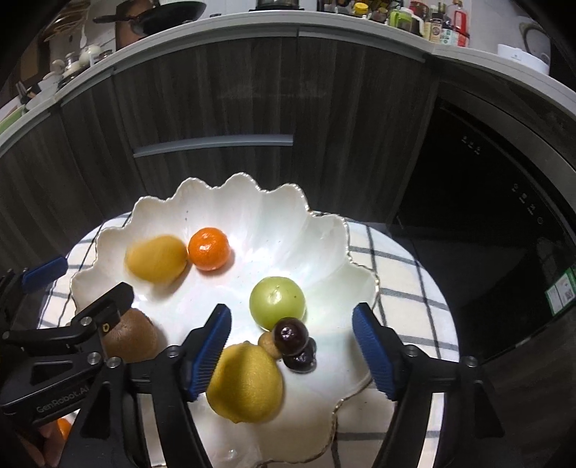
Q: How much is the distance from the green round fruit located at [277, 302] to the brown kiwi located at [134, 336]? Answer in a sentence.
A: The Euclidean distance from the green round fruit located at [277, 302] to the brown kiwi located at [134, 336] measures 12 cm.
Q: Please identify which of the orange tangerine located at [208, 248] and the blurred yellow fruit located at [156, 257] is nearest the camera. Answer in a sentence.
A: Between the orange tangerine located at [208, 248] and the blurred yellow fruit located at [156, 257], the lens is nearest to the blurred yellow fruit.
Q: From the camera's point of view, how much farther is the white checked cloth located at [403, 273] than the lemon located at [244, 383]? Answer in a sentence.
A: The depth gap between the lemon located at [244, 383] and the farther white checked cloth located at [403, 273] is 13 cm.
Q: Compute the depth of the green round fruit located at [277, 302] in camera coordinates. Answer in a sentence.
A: The distance from the camera to the green round fruit located at [277, 302] is 17 cm.
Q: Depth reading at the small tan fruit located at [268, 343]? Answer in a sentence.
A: The range from the camera to the small tan fruit located at [268, 343] is 16 cm.
